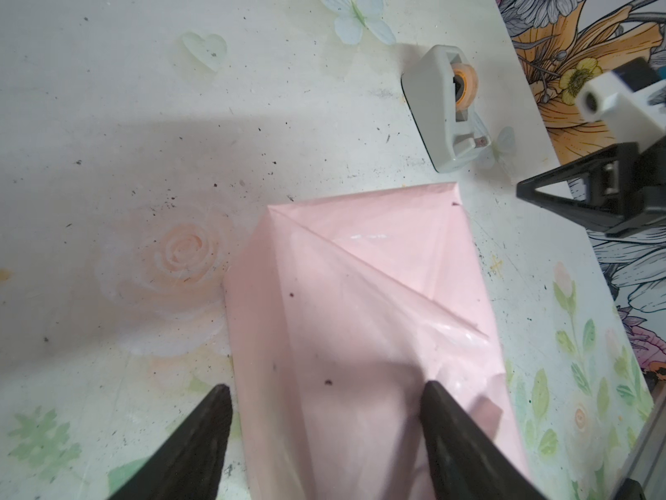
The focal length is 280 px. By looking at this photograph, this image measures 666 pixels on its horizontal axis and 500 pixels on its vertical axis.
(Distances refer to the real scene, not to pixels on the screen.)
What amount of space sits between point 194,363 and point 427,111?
1.024ft

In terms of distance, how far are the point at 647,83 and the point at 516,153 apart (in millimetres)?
161

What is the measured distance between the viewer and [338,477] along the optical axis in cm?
7.7

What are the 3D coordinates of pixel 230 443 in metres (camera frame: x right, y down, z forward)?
(-0.065, 0.114, 0.180)

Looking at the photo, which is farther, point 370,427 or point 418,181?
point 418,181

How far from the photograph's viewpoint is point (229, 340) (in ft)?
0.62

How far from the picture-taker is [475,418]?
99 mm

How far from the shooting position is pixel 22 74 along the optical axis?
0.17 meters

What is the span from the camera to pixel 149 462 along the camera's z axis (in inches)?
2.52

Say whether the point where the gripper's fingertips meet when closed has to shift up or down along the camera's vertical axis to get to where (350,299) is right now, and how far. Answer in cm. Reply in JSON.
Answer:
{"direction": "up", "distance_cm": 3.4}

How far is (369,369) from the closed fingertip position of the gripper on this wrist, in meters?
0.02

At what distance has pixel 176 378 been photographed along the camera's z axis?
173 mm

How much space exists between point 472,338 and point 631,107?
30.4cm

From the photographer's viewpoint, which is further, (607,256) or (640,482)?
(607,256)

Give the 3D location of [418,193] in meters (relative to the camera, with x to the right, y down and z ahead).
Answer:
(0.031, -0.020, 0.104)

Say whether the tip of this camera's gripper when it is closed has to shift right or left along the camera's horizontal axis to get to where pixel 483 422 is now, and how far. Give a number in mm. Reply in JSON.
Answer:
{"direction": "right", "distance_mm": 53}

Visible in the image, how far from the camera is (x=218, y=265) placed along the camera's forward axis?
0.644 ft

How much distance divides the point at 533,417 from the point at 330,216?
361 mm

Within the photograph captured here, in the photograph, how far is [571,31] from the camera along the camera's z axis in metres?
0.47

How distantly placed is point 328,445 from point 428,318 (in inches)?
1.87

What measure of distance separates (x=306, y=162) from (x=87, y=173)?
0.501 feet

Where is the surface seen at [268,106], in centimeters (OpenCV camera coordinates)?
(-5.6, -11.6, 23.9)

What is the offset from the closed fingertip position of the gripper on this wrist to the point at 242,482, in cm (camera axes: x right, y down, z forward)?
(-5.4, 8.8, 8.3)

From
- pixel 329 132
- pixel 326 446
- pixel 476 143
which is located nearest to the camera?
pixel 326 446

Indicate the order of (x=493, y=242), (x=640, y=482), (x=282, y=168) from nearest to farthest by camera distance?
(x=282, y=168) < (x=493, y=242) < (x=640, y=482)

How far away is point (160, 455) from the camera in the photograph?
6.6 cm
